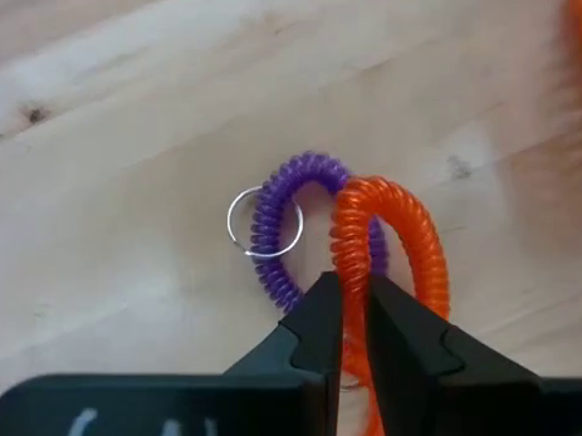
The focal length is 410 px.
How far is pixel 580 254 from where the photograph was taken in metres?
0.137

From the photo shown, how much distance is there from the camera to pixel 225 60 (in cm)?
13.6

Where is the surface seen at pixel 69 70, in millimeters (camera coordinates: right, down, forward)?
(-73, -49, 140)

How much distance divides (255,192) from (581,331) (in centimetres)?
12.9

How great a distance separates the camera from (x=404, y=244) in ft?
0.408

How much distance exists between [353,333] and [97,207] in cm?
9.6

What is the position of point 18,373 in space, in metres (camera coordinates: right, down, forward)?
(-0.097, 0.056, 0.151)

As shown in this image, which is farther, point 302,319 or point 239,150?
point 239,150

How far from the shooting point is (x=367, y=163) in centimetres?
13.7

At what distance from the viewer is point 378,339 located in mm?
85

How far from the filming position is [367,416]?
0.480ft

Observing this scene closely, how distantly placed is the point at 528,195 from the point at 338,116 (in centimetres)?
7.2

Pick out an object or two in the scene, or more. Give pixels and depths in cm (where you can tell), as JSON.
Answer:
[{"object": "purple spring keychain", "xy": [287, 226], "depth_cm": 13.9}, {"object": "orange spring keychain", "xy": [400, 245]}]

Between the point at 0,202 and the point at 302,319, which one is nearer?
the point at 302,319

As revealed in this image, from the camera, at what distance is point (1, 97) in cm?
14.3

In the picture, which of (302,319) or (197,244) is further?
(197,244)

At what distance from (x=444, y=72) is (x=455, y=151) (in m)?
0.027

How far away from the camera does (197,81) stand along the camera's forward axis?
0.448ft
